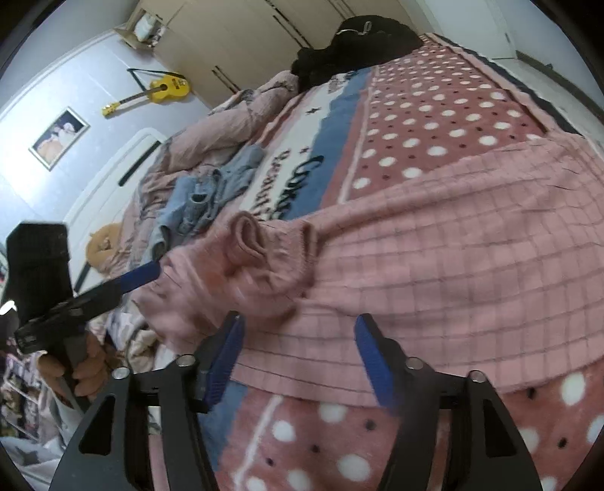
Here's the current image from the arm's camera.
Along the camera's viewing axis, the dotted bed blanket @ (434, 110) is 230 mm out.
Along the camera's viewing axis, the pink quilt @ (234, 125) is 804 mm out.
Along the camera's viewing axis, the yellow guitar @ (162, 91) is 1539 mm out.
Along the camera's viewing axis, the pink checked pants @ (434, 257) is 127 mm out.
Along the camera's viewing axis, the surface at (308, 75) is 798 mm out.
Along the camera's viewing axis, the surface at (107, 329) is 852 mm out.
